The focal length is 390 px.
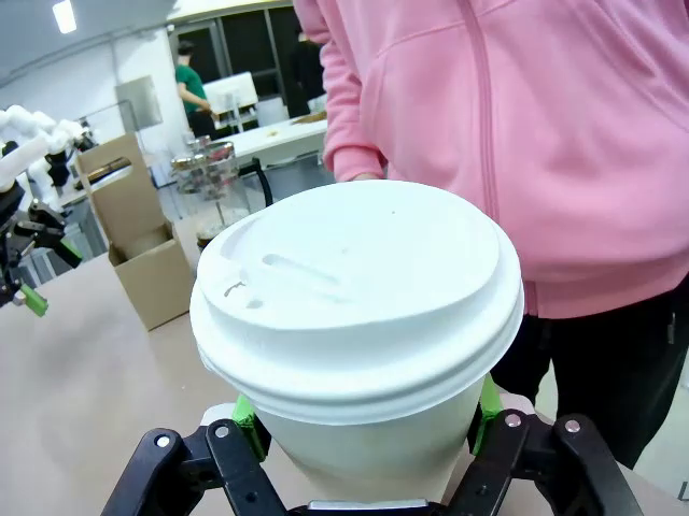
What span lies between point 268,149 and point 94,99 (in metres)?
5.082

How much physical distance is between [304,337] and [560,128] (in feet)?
0.761

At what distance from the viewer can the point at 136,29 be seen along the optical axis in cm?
457.9

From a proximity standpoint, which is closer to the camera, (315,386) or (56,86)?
(315,386)

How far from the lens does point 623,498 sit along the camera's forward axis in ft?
0.199

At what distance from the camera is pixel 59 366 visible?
1.287 feet

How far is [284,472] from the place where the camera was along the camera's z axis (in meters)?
0.241

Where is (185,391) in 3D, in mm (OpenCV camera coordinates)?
(-146, 116, 329)

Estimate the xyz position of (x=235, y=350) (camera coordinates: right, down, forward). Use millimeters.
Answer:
(-23, 18, 78)

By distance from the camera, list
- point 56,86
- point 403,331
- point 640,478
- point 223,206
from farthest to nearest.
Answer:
point 56,86, point 223,206, point 640,478, point 403,331

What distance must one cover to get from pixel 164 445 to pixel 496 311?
0.292ft

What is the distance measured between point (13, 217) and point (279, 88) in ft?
20.844

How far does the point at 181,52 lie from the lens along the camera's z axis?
11.322 ft

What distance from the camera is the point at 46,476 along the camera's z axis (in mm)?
241

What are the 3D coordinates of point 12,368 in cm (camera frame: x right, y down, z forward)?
(-47.4, 14.6, 39.8)

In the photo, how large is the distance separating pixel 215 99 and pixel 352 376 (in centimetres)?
499.5

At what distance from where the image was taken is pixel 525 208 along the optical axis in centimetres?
24.7

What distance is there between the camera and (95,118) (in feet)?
15.407

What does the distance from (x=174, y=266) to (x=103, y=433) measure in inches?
8.24

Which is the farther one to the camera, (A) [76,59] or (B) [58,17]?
(A) [76,59]

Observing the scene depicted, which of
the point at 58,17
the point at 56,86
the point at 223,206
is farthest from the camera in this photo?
the point at 56,86

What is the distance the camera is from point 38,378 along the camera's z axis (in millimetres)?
371

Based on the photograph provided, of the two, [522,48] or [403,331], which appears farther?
[522,48]
